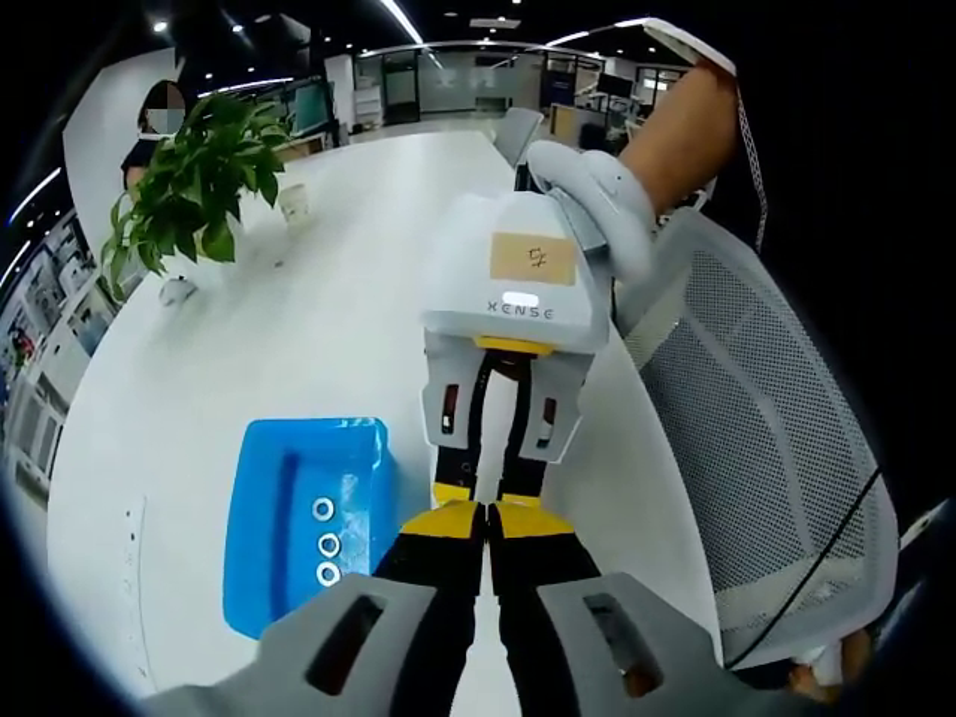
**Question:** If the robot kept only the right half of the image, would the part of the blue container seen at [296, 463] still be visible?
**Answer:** No

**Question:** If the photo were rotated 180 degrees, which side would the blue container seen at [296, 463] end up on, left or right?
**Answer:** Right

